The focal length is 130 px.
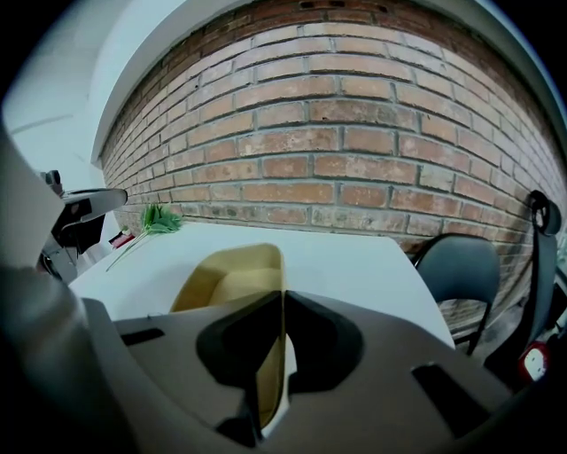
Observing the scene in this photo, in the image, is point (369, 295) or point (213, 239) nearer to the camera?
point (369, 295)

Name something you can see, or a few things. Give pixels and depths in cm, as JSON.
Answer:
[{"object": "container", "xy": [233, 282], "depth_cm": 16.1}]

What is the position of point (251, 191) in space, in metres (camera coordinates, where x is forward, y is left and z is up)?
(0.334, 0.083, 0.087)

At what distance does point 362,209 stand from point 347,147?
0.14 m

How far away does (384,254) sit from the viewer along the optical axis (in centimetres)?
22.8

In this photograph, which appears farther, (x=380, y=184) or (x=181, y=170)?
(x=181, y=170)

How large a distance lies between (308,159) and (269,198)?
0.13 meters

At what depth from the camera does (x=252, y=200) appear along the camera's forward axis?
344mm

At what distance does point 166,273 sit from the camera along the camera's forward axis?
0.21 metres

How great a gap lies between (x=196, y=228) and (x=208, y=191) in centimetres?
12.3

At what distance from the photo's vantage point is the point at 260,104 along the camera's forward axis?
236 millimetres

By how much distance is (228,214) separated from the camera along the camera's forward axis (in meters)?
0.39

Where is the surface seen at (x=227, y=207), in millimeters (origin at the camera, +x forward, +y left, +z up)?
(376, 166, 55)

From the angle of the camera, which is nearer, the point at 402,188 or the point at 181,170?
the point at 402,188

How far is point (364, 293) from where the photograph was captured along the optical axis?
159mm

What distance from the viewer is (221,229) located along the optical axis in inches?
14.65

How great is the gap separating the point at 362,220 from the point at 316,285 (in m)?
0.20

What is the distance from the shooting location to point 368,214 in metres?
0.28
